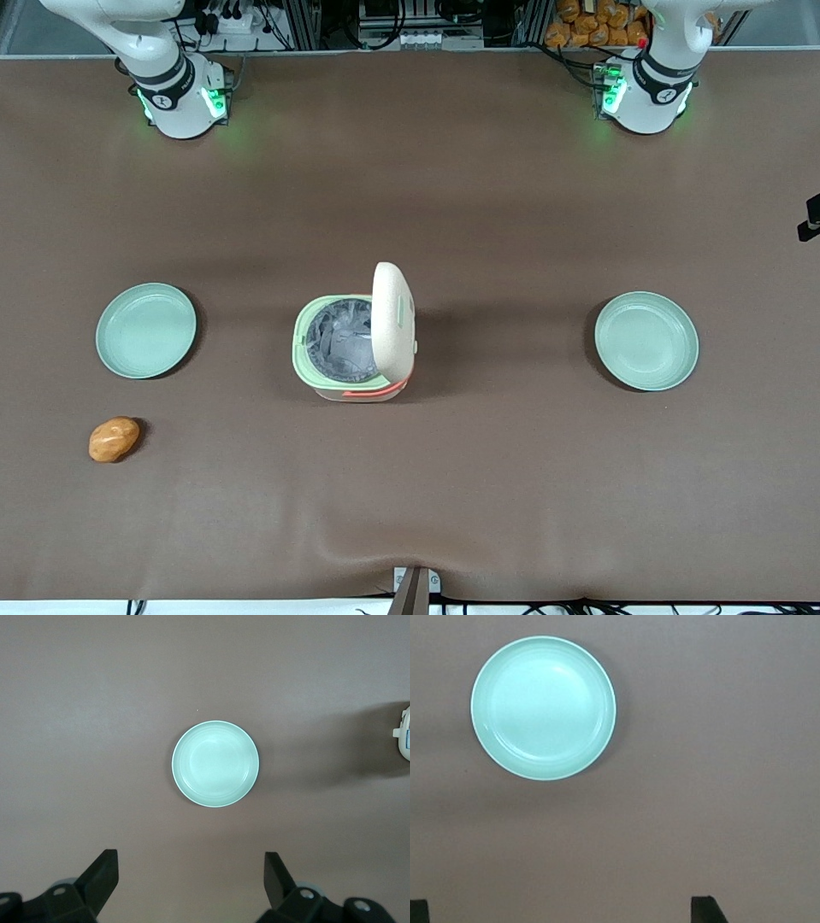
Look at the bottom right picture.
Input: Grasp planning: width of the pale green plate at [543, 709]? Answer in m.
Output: About 0.197 meters
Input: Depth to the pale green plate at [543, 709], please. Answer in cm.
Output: About 61.6 centimeters
